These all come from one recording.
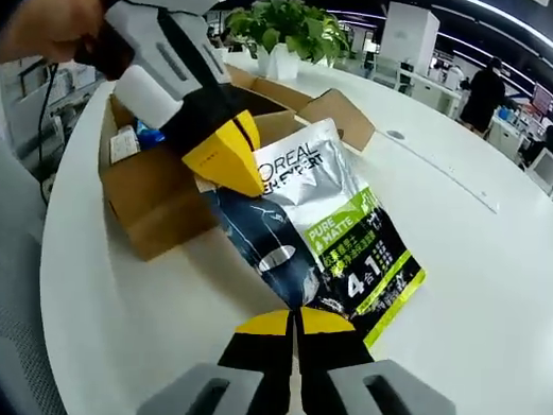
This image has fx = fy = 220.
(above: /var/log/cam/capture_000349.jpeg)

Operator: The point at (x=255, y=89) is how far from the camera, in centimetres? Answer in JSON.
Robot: {"result_cm": 42.5}
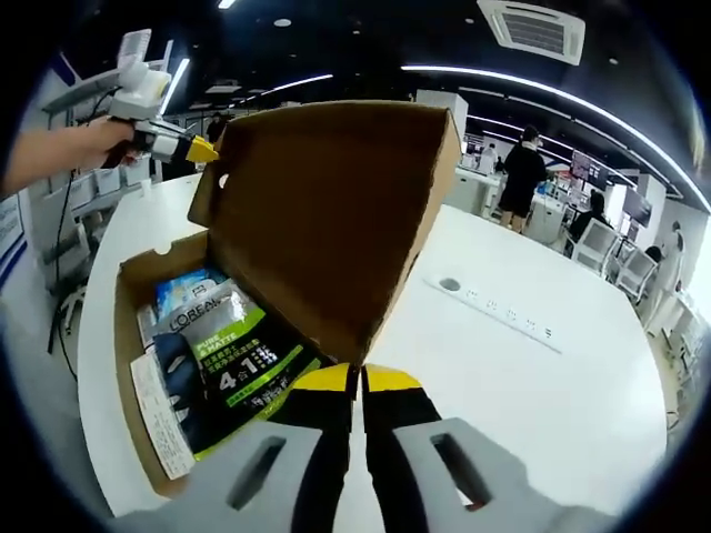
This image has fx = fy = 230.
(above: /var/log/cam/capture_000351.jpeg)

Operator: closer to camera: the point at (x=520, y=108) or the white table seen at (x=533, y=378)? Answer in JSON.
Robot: {"result": "white table seen at (x=533, y=378)"}
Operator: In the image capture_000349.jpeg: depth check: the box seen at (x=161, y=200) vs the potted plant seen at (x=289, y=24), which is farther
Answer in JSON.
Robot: {"result": "potted plant"}
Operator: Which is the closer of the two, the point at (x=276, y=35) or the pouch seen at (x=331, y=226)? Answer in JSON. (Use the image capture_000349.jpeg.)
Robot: {"result": "pouch seen at (x=331, y=226)"}
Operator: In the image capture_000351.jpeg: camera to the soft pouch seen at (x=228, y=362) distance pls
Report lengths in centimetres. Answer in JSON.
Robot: {"result_cm": 15.1}
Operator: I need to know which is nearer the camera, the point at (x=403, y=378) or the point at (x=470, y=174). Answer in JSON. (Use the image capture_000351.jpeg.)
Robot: {"result": "point at (x=403, y=378)"}
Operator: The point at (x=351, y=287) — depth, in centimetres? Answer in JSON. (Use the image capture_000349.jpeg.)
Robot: {"result_cm": 13.1}
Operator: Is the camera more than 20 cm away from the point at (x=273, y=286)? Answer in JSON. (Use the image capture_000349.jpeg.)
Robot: {"result": false}
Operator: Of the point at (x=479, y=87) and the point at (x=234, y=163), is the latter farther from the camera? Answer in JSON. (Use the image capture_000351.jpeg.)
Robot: {"result": false}
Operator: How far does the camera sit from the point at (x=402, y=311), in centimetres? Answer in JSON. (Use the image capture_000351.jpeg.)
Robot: {"result_cm": 32.8}
